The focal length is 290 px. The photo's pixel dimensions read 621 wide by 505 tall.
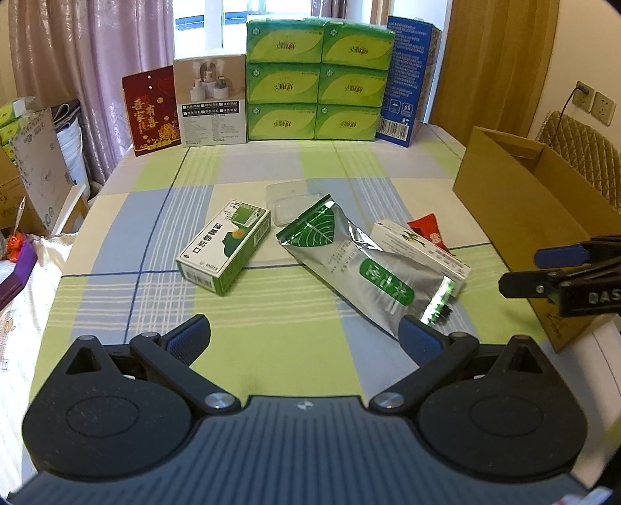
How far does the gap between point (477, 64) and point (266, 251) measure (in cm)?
78.3

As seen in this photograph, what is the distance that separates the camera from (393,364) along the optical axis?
0.245 meters

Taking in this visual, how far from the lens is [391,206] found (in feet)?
1.373

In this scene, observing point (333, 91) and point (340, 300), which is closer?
point (340, 300)

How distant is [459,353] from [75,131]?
4.995ft

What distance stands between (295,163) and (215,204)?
0.166 m

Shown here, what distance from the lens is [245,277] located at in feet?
1.018

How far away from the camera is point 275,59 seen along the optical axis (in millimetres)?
424

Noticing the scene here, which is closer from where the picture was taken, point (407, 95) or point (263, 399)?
point (263, 399)

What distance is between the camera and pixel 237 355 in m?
0.244

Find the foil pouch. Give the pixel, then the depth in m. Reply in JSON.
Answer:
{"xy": [361, 264], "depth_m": 0.279}

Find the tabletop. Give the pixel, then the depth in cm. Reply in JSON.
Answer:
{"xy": [272, 311], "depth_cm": 28.2}

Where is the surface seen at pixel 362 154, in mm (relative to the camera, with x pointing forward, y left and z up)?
(530, -110, 180)

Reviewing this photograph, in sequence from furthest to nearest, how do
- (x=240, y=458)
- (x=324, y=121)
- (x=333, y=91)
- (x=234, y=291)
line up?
(x=324, y=121)
(x=333, y=91)
(x=234, y=291)
(x=240, y=458)

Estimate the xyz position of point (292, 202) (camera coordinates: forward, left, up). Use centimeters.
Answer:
(39.7, 1.7, 6.3)

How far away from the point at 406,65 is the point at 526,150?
0.283 metres

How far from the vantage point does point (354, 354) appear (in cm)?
25.1

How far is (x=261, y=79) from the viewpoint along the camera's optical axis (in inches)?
17.72

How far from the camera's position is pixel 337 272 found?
29.1 cm
